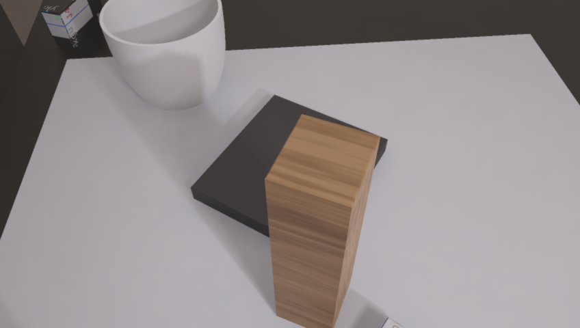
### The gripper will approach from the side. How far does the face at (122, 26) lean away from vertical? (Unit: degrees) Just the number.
4

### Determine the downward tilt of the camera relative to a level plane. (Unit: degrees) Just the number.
50

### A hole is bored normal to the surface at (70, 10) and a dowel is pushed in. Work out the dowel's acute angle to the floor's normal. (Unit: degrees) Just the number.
90

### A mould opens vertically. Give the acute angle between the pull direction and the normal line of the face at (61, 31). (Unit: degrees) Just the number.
90

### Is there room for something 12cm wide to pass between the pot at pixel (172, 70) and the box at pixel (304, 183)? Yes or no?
Yes.

